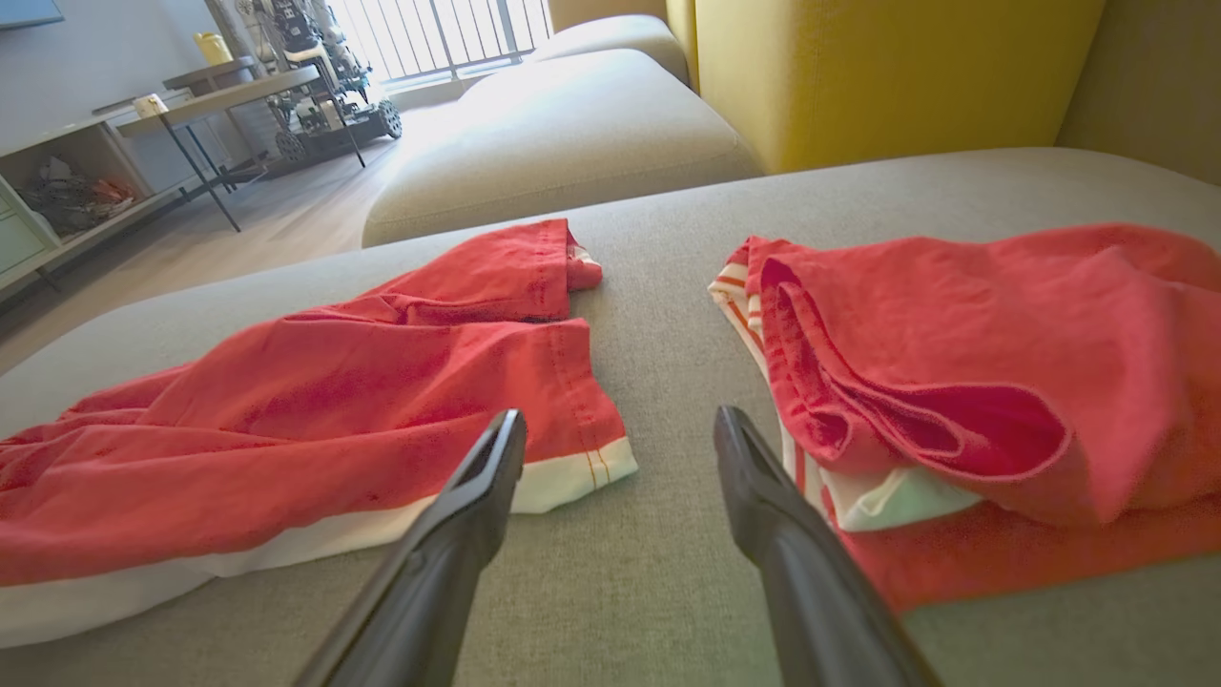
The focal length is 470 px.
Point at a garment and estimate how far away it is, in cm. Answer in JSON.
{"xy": [264, 459], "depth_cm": 17.2}
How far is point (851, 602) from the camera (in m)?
0.065
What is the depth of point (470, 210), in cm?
61.6
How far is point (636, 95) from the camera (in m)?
0.840
